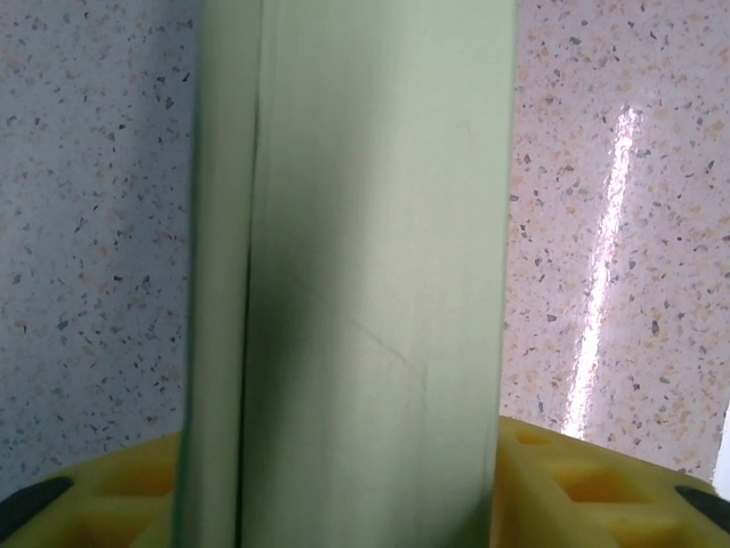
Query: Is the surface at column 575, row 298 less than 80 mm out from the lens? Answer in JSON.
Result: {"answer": false}
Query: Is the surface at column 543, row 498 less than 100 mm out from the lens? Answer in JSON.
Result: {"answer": true}
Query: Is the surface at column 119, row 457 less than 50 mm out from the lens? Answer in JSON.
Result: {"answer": false}
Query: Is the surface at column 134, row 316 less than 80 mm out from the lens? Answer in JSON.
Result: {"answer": false}
